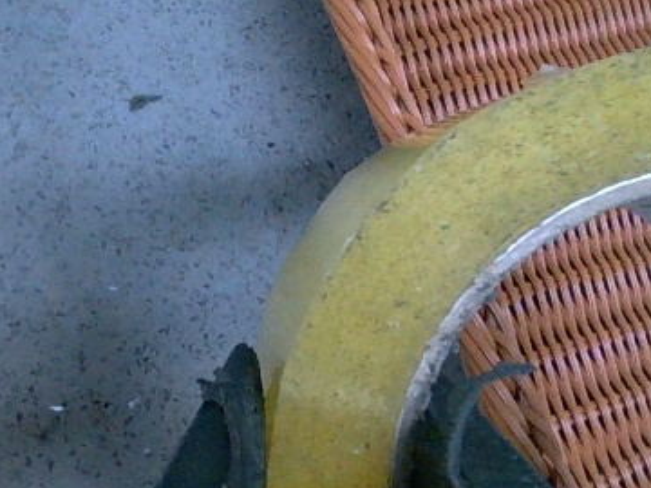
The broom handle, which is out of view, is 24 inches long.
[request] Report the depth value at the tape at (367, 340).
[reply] About 8.3 centimeters.
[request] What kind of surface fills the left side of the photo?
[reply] A grey, speckled floor-like surface
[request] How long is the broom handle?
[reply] 24 inches
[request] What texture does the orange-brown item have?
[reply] It has a woven, wicker-like texture.
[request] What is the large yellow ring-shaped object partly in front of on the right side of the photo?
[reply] It is partly in front of an orange-brown woven object.
